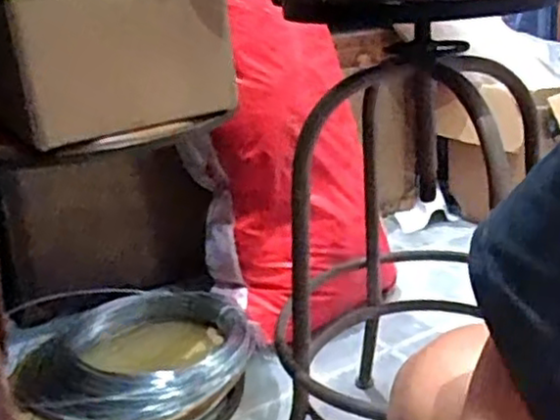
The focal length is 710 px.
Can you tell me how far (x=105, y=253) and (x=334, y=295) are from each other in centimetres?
53.6

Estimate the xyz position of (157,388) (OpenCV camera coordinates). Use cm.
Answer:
(-18.9, 28.0, 119.2)

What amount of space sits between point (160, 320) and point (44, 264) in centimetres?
32.0

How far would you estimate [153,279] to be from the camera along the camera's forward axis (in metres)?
1.652

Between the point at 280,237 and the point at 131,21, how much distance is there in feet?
1.835

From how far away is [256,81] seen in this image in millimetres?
1326

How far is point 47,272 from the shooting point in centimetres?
160.0

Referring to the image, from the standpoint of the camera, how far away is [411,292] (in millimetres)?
1505

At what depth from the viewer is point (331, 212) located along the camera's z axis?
1.374m

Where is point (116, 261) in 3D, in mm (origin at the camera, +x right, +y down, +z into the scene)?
(-347, 108, 1609)

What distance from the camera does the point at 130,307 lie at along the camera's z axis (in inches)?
56.95

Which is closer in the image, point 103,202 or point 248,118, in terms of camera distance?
point 248,118

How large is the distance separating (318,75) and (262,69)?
122 millimetres

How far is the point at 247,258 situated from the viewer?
4.641ft

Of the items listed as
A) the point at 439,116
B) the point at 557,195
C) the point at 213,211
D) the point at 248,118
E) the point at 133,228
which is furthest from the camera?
the point at 439,116

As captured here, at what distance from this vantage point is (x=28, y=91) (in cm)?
96.0

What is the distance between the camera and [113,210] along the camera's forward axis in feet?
4.995

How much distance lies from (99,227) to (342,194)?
0.526 m

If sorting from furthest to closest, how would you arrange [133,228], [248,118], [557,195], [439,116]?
[439,116]
[133,228]
[248,118]
[557,195]

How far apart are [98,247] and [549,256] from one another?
1353 millimetres

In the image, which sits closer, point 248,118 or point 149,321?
point 248,118

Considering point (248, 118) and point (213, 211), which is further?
point (213, 211)

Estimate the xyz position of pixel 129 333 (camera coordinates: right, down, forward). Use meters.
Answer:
(-0.275, 0.227, 1.402)
